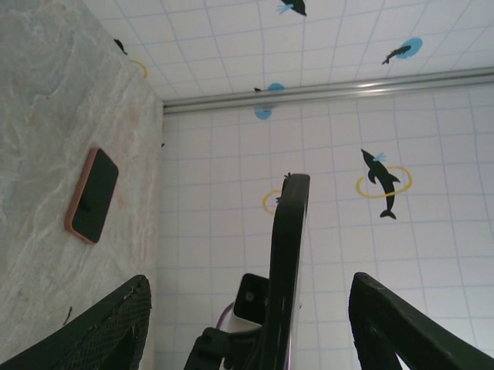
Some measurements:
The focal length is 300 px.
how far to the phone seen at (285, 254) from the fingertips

1.6cm

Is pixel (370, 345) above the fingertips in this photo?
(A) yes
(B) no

B

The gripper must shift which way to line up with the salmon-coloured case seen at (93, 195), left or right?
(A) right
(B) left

B

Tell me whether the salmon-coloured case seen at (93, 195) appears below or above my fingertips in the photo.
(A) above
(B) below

A

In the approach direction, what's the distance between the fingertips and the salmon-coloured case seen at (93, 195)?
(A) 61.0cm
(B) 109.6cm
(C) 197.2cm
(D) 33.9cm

D

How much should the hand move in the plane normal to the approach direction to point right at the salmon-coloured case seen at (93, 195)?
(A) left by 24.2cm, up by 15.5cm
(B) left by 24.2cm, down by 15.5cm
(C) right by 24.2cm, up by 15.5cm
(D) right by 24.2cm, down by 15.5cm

B

